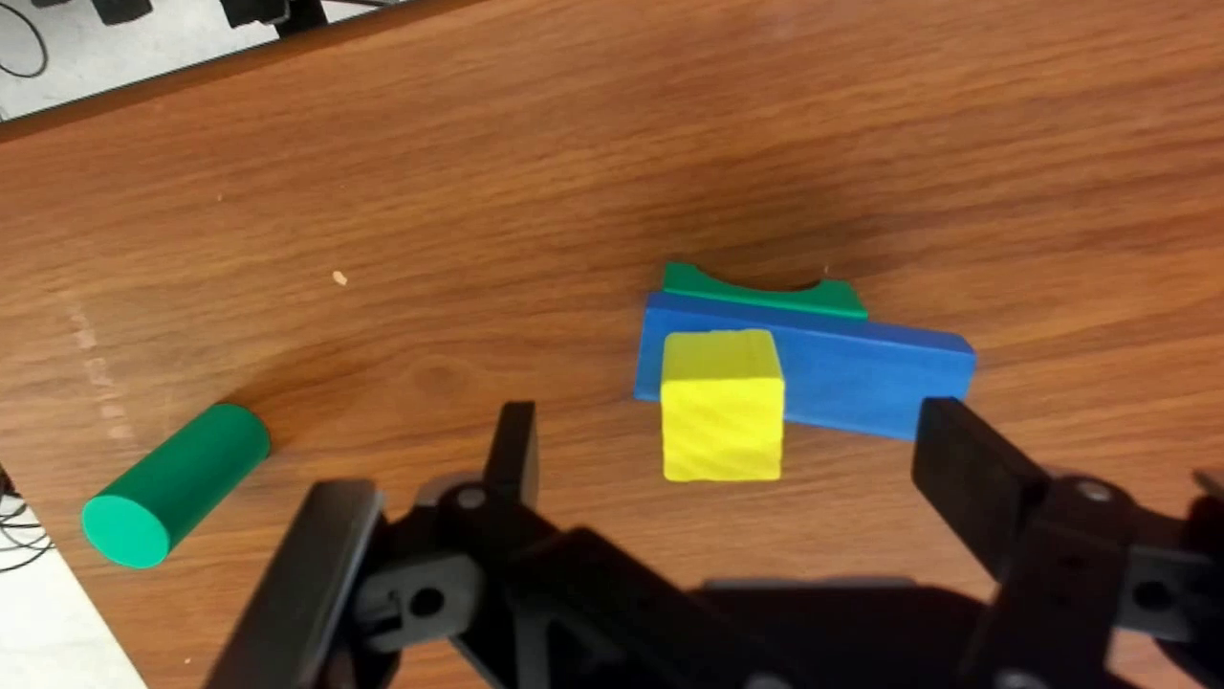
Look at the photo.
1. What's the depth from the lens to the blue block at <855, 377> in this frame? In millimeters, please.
about 189 millimeters
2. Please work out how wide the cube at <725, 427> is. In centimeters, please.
about 2.8 centimeters
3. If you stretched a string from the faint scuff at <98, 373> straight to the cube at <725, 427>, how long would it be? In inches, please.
about 10.0 inches
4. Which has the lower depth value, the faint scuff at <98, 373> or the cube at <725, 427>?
the cube
